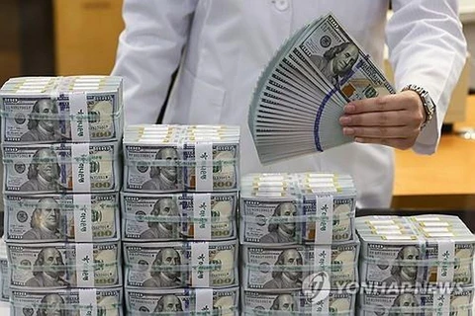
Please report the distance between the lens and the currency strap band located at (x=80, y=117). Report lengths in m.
1.76 m
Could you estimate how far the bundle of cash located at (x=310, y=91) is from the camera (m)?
1.87 m
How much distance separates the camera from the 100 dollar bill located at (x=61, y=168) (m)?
1.77 m
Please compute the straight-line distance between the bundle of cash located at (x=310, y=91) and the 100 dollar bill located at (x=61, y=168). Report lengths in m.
0.37 m
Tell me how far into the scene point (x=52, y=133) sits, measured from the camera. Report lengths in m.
1.77 m
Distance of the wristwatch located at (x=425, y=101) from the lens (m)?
1.99 m
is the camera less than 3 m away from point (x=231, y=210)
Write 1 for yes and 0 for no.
1
